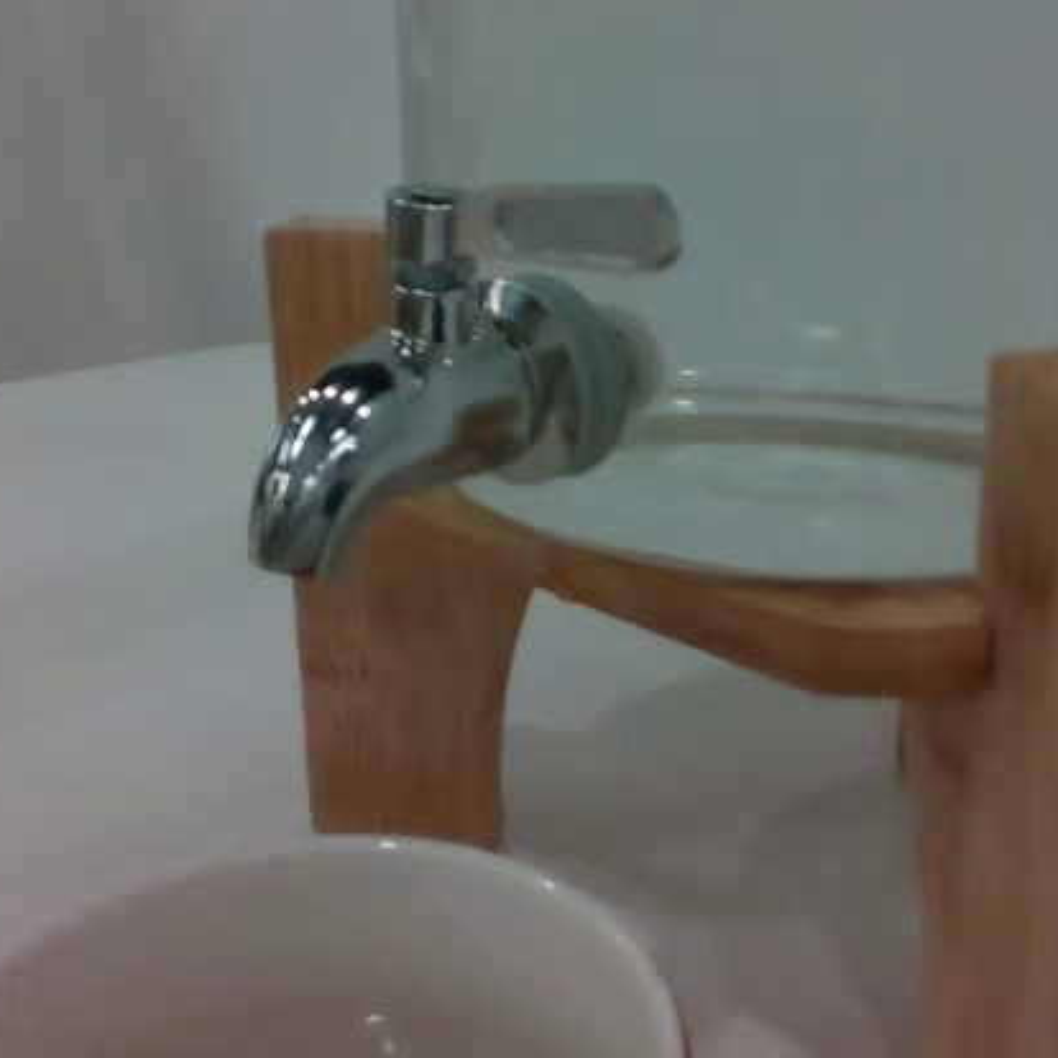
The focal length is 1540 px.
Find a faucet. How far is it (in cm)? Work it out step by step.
Location: (509, 379)
Edge pixels: (372, 337), (611, 447)
Apparent size = √((611 - 372)² + (447 - 337)²) = 263 px
True size ≈ 4.2 cm
Depth = focal length × true size / apparent size = 1540 × 4.2 / 263 = 24.6 cm
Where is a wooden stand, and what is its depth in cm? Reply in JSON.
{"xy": [1038, 668], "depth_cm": 22.7}
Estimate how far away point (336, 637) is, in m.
0.34
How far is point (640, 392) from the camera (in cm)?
25.0
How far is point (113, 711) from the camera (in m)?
0.43
